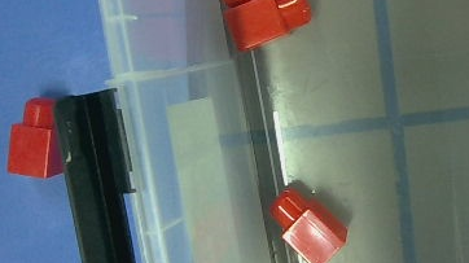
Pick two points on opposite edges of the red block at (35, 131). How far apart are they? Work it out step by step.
True size ≈ 5.7 cm
Endpoints: (35, 99), (35, 176)
Size in the image = 176 − 99 = 77 px
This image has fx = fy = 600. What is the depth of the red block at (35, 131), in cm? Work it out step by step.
Distance from the camera = focal length × true size / size in the image = 600 × 5.7 / 77 = 44.4 cm
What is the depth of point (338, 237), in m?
0.428
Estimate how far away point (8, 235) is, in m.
0.479
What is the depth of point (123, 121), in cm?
29.5
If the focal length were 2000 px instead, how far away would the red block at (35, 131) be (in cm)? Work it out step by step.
Distance from the camera = focal length × true size / size in the image = 2000 × 5.7 / 77 = 148.1 cm
